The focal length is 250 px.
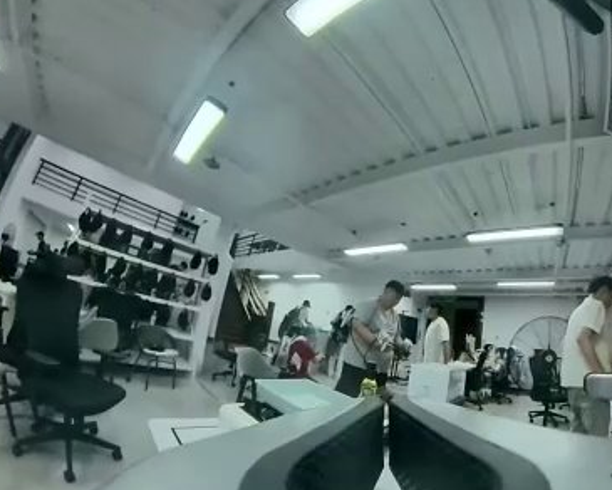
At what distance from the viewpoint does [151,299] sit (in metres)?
3.28

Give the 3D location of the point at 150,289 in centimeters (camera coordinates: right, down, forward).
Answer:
(-212.4, 55.0, 333.6)

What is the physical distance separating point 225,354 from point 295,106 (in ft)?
11.59

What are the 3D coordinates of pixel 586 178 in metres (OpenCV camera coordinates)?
(2.878, -0.828, 1.622)

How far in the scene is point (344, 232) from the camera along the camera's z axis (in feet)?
14.86

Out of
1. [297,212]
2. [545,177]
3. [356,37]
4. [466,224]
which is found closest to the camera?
[356,37]

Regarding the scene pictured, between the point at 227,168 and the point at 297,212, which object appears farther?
the point at 297,212

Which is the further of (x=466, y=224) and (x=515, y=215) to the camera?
(x=466, y=224)

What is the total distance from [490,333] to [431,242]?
2211 millimetres

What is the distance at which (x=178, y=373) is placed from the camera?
11.730 ft

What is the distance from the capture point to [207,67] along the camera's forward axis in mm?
1791

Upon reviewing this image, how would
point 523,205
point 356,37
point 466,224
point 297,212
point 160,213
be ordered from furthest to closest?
point 160,213 > point 297,212 > point 466,224 > point 523,205 > point 356,37

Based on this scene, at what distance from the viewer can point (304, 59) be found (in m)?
1.79

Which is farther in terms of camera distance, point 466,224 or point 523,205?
point 466,224

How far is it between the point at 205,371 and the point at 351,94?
4382mm

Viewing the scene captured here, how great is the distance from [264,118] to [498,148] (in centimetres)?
223.9

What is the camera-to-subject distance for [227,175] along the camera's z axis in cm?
373.3

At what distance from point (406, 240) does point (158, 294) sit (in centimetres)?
397.5

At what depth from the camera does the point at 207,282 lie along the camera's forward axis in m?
3.75

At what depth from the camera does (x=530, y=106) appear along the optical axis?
1365mm

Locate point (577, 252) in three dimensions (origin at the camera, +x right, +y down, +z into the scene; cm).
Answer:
(439.9, 1.6, 264.6)

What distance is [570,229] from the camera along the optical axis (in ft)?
7.74

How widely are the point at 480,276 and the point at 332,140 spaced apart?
12.003ft
